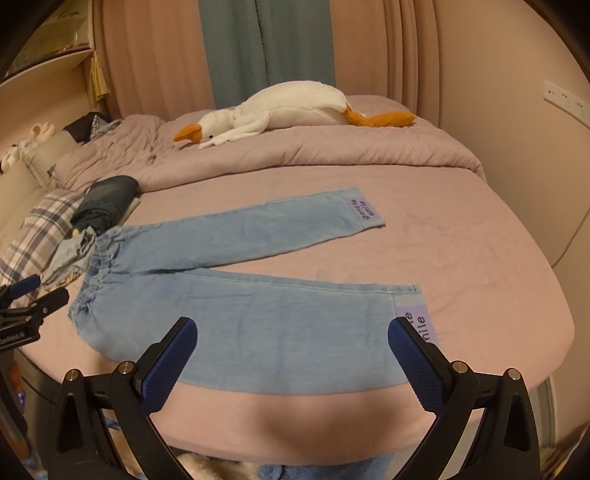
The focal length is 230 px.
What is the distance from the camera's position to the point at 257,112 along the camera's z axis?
2.278ft

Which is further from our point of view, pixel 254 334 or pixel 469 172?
pixel 469 172

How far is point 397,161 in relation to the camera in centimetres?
58.5

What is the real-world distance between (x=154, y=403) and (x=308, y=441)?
0.211 metres

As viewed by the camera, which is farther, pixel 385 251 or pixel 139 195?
pixel 139 195

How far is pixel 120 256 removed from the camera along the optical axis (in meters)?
0.433

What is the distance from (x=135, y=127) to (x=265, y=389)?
1435 millimetres

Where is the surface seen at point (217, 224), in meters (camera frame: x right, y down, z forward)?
(-0.170, -0.062, 0.477)

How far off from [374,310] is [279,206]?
30.2 cm

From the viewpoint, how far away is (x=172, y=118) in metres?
1.162

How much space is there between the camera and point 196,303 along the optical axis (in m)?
0.331

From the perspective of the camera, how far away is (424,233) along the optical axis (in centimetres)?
38.7

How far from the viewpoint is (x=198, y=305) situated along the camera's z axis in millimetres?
328

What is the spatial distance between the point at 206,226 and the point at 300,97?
55.6 centimetres

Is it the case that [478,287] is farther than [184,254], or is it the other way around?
[184,254]

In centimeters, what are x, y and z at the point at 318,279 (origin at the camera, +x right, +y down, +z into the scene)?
(3.7, 4.1, 34.8)

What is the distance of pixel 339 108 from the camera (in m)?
0.655

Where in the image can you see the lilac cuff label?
[419,325]
